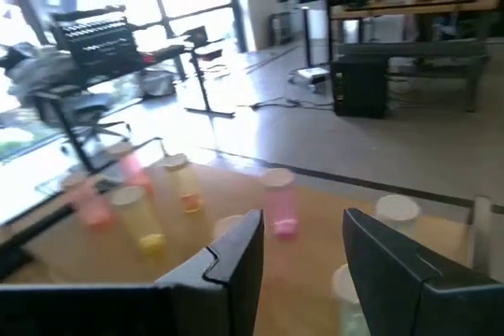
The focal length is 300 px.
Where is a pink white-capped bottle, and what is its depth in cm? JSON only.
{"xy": [278, 177], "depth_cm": 25.2}
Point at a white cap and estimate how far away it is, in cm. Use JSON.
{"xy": [344, 290], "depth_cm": 15.7}
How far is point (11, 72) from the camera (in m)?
2.179
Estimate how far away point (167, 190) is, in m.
0.374
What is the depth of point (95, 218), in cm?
32.4
